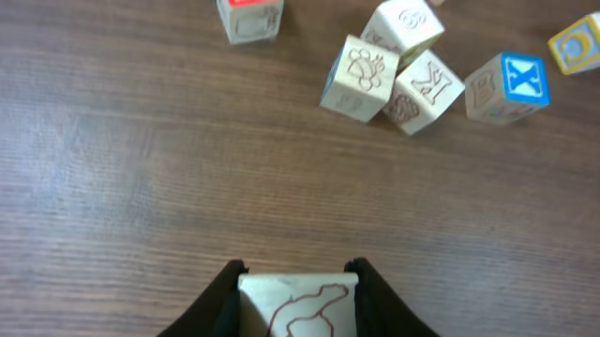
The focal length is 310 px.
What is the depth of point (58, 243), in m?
0.141
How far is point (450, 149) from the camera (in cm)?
19.1
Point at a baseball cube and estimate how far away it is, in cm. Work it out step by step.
Location: (359, 85)
Edges: (348, 115), (374, 46)
Apparent span = √((374 - 348)² + (115 - 46)²) = 74 px
Physical span ≈ 3.9 cm
Depth = focal length × physical span / apparent span = 310 × 3.9 / 74 = 16.3 cm
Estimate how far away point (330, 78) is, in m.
0.169
